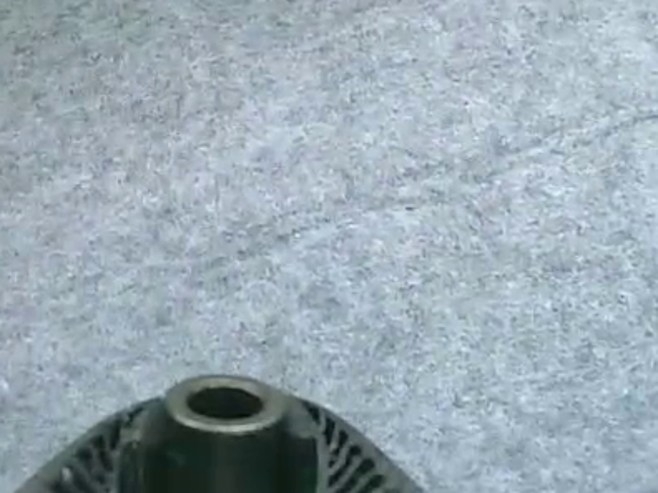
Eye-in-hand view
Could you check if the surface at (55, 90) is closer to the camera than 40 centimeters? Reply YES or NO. YES
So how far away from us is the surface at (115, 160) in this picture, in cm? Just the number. 22.5
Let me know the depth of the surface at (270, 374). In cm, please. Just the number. 19.1
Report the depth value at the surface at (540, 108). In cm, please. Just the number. 23.1
